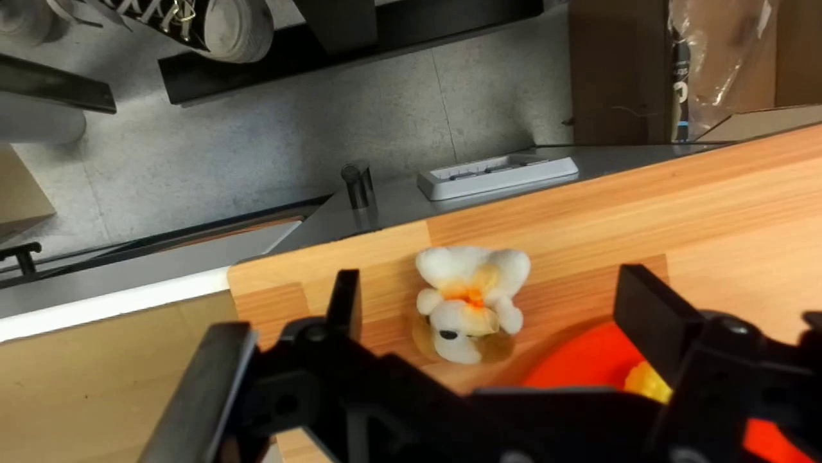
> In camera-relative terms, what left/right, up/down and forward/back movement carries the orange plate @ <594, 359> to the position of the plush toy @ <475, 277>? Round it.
left 7 centimetres, up 5 centimetres and back 3 centimetres
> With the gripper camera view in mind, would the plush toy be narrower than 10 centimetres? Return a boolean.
true
